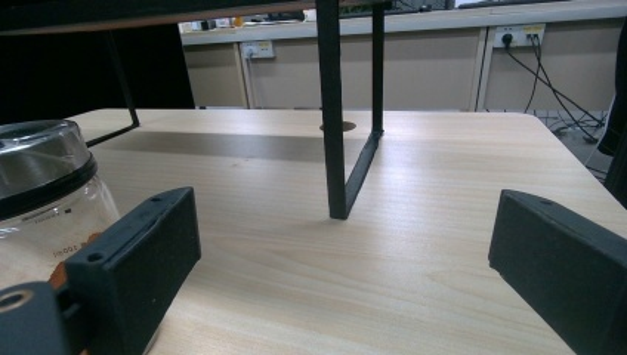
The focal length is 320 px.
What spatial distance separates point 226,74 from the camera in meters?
1.75

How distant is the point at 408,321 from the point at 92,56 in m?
1.48

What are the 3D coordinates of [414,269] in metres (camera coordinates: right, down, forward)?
(0.065, 0.059, 0.207)

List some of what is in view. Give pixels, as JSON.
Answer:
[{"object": "orange jar", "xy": [36, 200]}]

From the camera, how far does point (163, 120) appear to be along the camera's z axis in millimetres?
636

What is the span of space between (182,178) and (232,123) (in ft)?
0.73

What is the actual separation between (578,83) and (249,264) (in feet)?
5.19

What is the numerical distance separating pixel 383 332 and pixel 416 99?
1.43m

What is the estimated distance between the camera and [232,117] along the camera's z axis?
617 mm

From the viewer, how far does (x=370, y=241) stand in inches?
9.36

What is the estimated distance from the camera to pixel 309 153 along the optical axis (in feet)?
1.39

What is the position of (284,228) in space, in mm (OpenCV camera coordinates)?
(-23, 41, 264)

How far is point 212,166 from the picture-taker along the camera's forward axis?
0.41 m

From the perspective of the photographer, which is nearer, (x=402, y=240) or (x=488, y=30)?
(x=402, y=240)

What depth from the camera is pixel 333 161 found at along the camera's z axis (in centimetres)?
24.8

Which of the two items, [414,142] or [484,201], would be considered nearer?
[484,201]

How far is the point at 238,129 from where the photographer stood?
0.55 metres

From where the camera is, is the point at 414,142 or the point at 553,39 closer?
the point at 414,142
